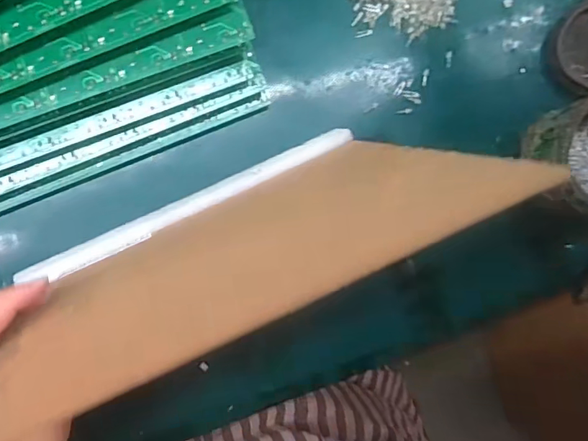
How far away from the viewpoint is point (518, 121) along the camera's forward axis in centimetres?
42.4

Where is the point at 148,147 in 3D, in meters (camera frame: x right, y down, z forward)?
(-0.107, -0.053, 0.335)

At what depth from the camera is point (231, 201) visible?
0.318 meters

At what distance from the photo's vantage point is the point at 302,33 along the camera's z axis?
1.236 feet

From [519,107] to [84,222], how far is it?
35.4 cm

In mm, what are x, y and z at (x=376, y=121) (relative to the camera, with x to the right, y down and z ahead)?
(59, -75, 390)

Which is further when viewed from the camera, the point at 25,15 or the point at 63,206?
the point at 63,206

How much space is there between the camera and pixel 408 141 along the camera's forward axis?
0.397m

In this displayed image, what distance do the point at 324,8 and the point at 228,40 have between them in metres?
0.104

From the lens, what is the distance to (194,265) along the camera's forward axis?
0.809ft

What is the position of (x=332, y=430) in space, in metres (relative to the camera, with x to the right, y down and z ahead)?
(0.030, 0.178, 0.402)

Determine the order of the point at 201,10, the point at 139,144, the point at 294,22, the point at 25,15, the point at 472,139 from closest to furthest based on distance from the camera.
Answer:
the point at 25,15, the point at 201,10, the point at 139,144, the point at 294,22, the point at 472,139

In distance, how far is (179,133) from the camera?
1.120 ft

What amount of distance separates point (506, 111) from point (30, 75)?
1.169 ft

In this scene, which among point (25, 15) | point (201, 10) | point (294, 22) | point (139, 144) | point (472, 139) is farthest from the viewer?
point (472, 139)

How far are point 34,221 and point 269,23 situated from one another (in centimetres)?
22.9

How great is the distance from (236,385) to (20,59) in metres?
0.268

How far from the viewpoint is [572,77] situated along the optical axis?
1.403 feet

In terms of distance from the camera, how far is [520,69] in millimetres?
425

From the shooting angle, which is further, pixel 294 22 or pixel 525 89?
pixel 525 89

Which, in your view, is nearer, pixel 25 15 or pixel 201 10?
pixel 25 15

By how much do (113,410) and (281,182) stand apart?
0.208 m

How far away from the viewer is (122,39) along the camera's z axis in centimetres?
28.2
